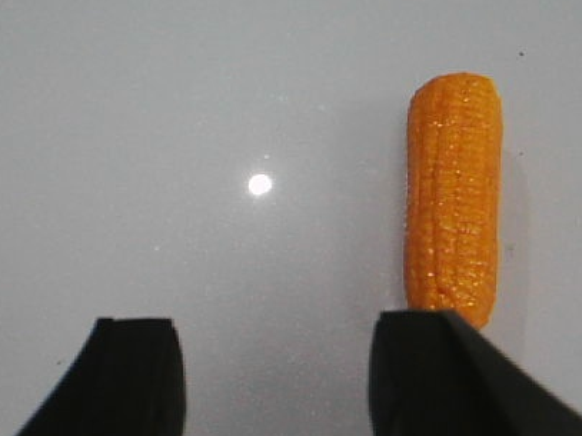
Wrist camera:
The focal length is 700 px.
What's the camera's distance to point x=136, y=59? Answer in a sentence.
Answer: It's about 43.4 centimetres away.
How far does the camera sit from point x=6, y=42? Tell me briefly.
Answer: About 46.2 centimetres.
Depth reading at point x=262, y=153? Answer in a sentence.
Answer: I'd say 38.4 centimetres.
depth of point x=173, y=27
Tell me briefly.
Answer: Roughly 44.1 centimetres from the viewpoint.
